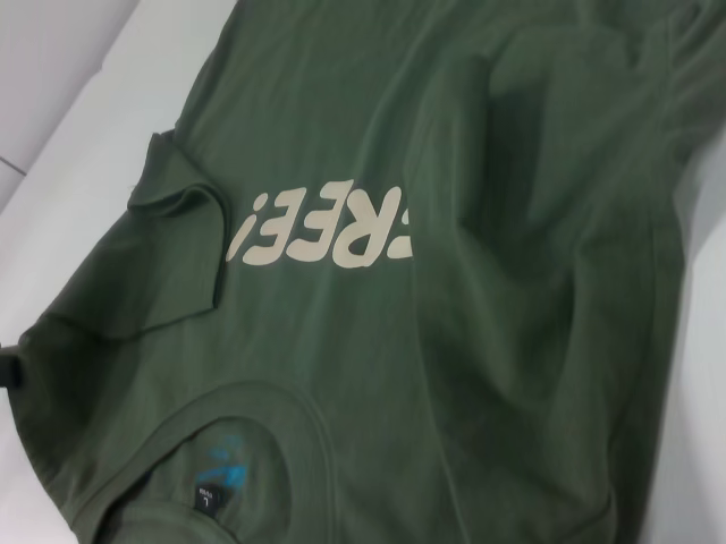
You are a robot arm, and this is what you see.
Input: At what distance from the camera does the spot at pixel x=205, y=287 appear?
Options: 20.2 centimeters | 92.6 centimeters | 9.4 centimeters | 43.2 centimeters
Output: 43.2 centimeters
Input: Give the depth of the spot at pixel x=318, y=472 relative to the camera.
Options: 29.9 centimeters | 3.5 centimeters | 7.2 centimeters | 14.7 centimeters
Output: 29.9 centimeters
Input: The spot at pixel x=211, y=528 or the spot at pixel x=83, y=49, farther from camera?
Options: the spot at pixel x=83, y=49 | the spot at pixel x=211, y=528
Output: the spot at pixel x=83, y=49
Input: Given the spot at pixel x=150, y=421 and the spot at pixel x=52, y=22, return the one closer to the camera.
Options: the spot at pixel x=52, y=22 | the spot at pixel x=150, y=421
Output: the spot at pixel x=150, y=421
